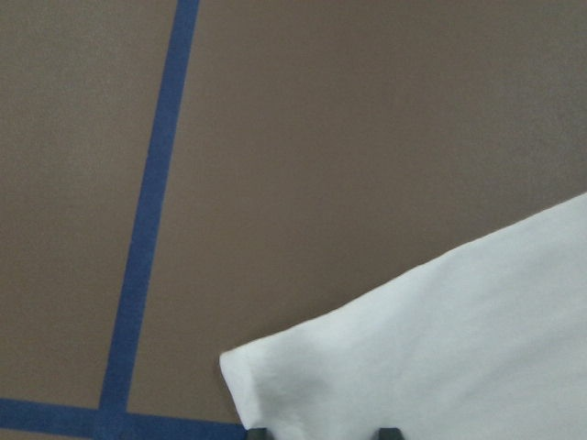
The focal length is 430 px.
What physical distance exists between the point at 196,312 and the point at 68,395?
5.2 centimetres

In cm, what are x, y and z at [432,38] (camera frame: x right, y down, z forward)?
(6.0, -8.0, 18.4)

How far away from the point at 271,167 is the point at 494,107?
0.096 metres

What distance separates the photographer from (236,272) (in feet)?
0.524

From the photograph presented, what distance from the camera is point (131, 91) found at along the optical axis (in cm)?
17.7

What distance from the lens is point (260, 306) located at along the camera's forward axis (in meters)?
0.157

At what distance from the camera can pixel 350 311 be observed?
0.512ft

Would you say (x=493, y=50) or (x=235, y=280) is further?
(x=493, y=50)

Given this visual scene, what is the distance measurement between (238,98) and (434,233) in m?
0.096

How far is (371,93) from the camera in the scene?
0.582 ft

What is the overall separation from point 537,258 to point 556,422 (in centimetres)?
5.8

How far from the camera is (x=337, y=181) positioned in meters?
0.168

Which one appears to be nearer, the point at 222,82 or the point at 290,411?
the point at 290,411

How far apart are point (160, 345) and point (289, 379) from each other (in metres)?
0.048

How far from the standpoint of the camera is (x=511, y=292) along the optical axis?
0.520 feet

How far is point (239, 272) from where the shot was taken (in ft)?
0.524

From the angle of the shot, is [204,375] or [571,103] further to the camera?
[571,103]

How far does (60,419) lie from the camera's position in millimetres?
147

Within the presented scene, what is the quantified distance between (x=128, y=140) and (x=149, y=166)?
0.014 meters

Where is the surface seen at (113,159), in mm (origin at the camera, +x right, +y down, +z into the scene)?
(-72, -25, 170)

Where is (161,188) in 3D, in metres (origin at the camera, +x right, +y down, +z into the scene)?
(-0.052, -0.013, 0.167)
